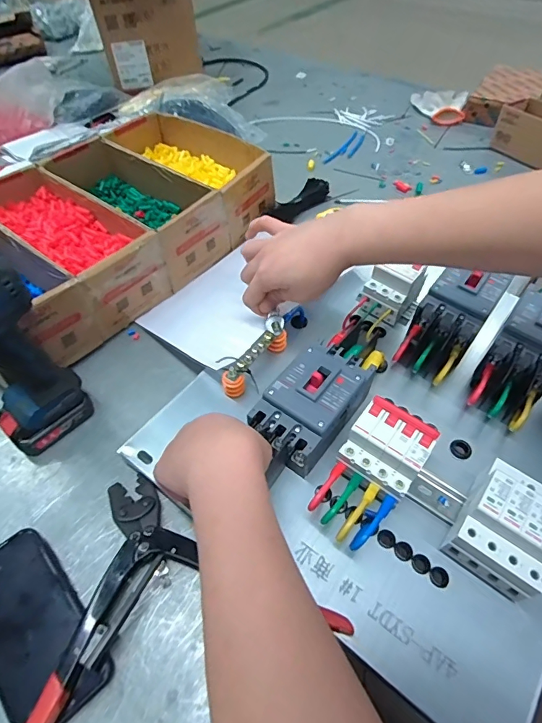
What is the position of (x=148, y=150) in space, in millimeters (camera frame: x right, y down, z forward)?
(-232, -398, 827)

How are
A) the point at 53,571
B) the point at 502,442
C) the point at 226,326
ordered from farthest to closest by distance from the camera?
the point at 226,326, the point at 502,442, the point at 53,571

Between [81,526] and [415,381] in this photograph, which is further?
[415,381]

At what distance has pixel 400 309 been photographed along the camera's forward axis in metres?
0.55

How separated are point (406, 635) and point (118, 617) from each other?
0.25 m

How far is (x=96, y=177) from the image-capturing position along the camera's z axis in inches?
30.75

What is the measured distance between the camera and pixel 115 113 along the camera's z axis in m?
1.08

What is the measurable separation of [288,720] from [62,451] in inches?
15.87

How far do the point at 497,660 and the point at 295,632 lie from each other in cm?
23.5

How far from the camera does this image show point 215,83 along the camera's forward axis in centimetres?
106.8

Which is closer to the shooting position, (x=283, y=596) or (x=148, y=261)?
(x=283, y=596)

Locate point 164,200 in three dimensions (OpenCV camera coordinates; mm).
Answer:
(-182, -274, 746)

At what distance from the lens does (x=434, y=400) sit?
0.51m

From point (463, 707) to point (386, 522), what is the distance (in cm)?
14.6

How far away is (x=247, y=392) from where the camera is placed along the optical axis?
0.52 metres

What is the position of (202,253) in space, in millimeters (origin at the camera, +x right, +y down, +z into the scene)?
(-106, -165, 670)

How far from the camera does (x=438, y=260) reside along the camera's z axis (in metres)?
0.41

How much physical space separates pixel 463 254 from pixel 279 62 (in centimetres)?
117.4

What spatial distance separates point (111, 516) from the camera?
17.99 inches

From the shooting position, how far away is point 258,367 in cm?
53.9

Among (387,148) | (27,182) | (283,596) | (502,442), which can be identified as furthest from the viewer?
(387,148)

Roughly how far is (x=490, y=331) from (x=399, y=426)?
421 millimetres
